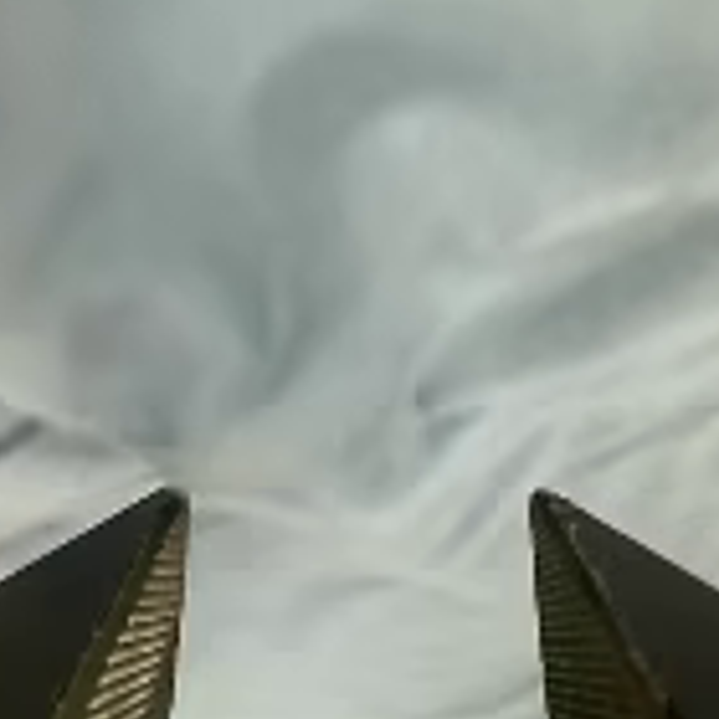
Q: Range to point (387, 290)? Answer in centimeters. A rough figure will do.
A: About 20 cm from the camera.
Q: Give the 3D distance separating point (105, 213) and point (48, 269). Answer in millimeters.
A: About 12 mm, straight-line.
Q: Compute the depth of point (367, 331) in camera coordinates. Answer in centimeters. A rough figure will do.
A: The depth is 20 cm.
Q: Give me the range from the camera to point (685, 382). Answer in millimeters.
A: The camera is 241 mm from point (685, 382).
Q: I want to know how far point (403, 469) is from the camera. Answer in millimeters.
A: Point (403, 469) sits about 235 mm away.
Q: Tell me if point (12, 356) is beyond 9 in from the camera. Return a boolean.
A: False
